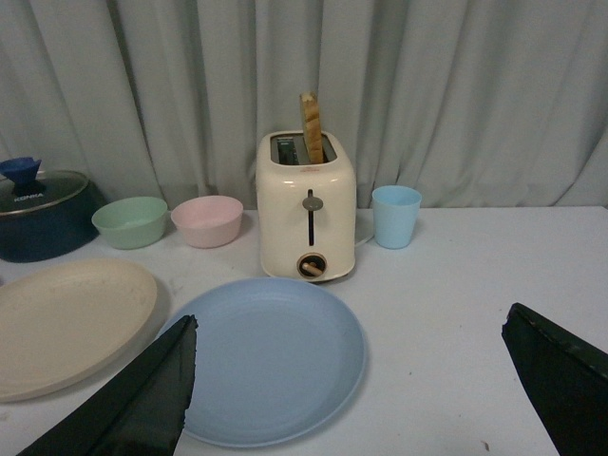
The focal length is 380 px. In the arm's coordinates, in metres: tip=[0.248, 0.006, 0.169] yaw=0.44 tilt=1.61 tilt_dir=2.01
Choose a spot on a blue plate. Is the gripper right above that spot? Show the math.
Blue plate: pixel (271, 356)
Going straight down, the gripper lands: below the image
Error right in the image ~ -0.050 m
Error up in the image ~ 0.229 m
Image right, in the arm's axes = (cos(yaw), sin(yaw)) = (cos(0.44), sin(0.44)) = (0.905, 0.426)
Image up, in the arm's axes = (-sin(yaw), cos(yaw)) = (-0.426, 0.905)
Move = error right * image right + error up * image up = -0.050 * (0.905, 0.426) + 0.229 * (-0.426, 0.905) = (-0.143, 0.186) m
Target = tip + move = (0.248, 0.006) + (-0.143, 0.186) = (0.105, 0.192) m
Distance to move = sqrt((-0.143)**2 + 0.186**2) = 0.235 m
Lined up (within 0.02 m)? 0.235 >= 0.02, so no
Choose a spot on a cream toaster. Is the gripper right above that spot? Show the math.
Cream toaster: pixel (306, 218)
Going straight down, the gripper lands: below the image
Error right in the image ~ -0.009 m
Error up in the image ~ 0.348 m
Image right, in the arm's axes = (cos(yaw), sin(yaw)) = (cos(0.44), sin(0.44)) = (0.905, 0.426)
Image up, in the arm's axes = (-sin(yaw), cos(yaw)) = (-0.426, 0.905)
Move = error right * image right + error up * image up = -0.009 * (0.905, 0.426) + 0.348 * (-0.426, 0.905) = (-0.156, 0.311) m
Target = tip + move = (0.248, 0.006) + (-0.156, 0.311) = (0.092, 0.317) m
Distance to move = sqrt((-0.156)**2 + 0.311**2) = 0.348 m
Lined up (within 0.02 m)? 0.348 >= 0.02, so no
